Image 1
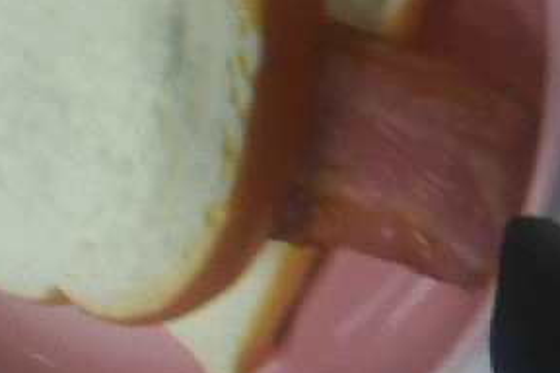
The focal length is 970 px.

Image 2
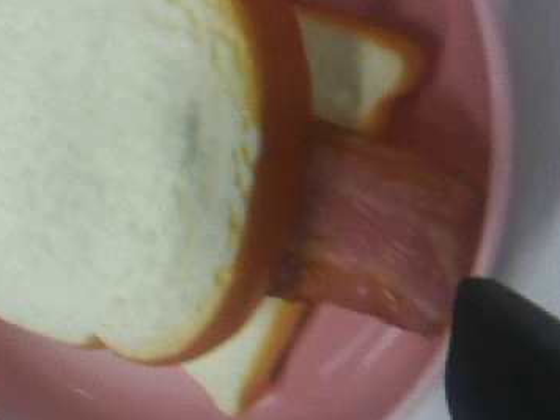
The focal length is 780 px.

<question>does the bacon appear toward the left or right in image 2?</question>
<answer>Right</answer>
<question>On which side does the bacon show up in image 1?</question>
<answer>Right</answer>
